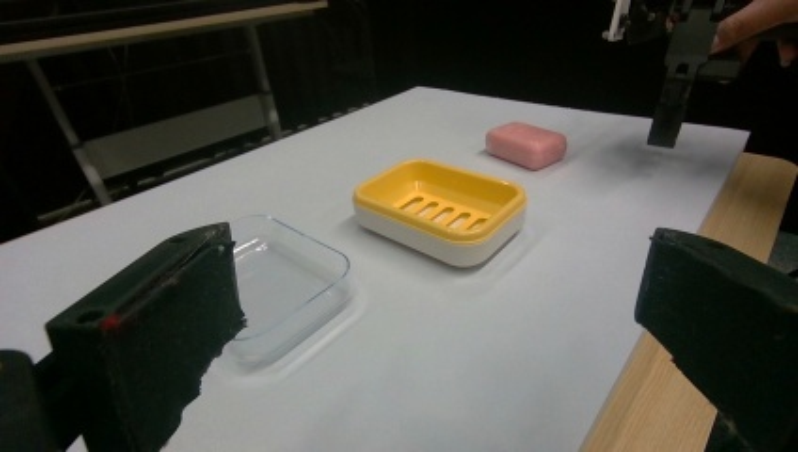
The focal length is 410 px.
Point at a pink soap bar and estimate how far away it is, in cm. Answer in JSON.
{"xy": [522, 144], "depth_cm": 43.5}
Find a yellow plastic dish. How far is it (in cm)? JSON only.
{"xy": [446, 209], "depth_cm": 36.4}
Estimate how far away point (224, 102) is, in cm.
188.1
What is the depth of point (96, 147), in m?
1.543
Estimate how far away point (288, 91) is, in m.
2.167
